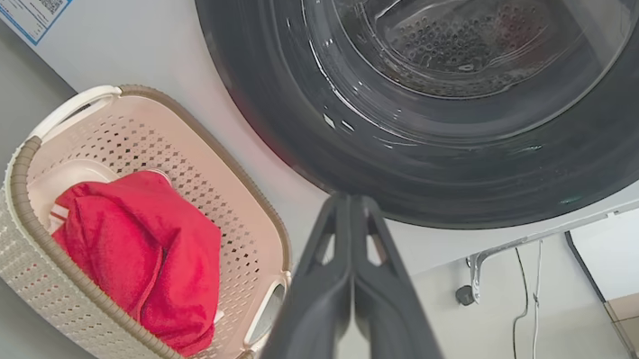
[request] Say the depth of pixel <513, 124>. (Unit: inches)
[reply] approximately 16.0 in
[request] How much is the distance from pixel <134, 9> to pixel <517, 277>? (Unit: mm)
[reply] approximately 1729 mm
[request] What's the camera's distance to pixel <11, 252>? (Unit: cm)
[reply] approximately 33.7 cm
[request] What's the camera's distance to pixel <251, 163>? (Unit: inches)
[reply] approximately 19.7 in
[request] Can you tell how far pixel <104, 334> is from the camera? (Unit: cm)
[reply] approximately 35.0 cm
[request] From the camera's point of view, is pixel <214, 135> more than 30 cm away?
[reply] yes
